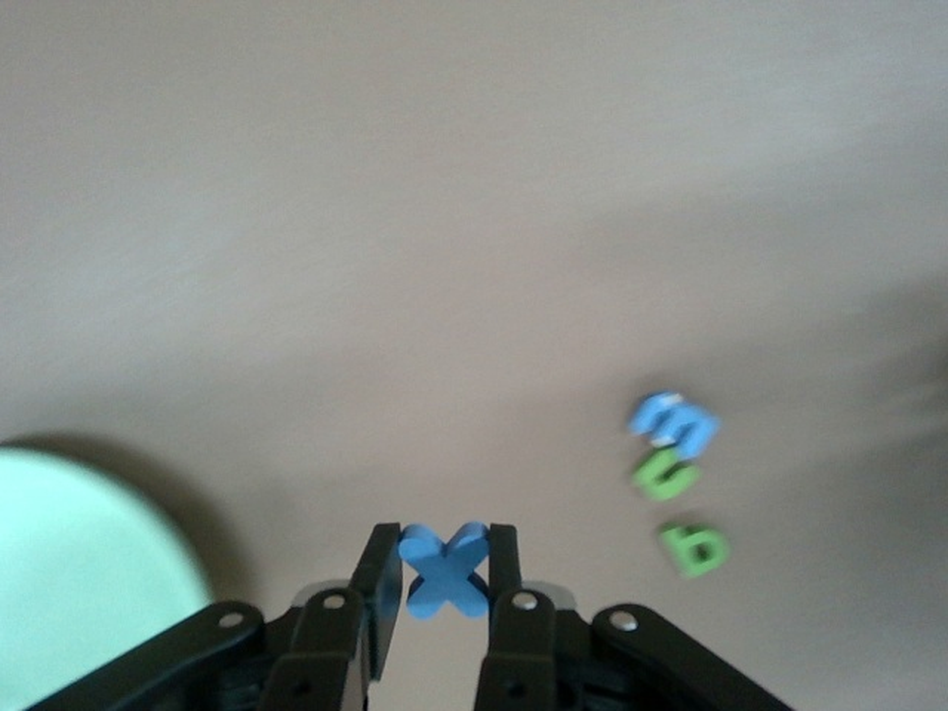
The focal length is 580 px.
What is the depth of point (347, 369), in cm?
29.2
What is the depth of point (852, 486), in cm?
30.1
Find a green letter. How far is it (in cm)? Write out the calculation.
Position in the image: (699, 548)
Endpoints: (673, 557), (717, 532)
Size in pixels = √((717 − 673)² + (557 − 532)²) = 51 px
Physical size ≈ 2.6 cm
Depth = focal length × physical size / size in pixels = 580 × 2.6 / 51 = 29.6 cm
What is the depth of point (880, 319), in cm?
28.3
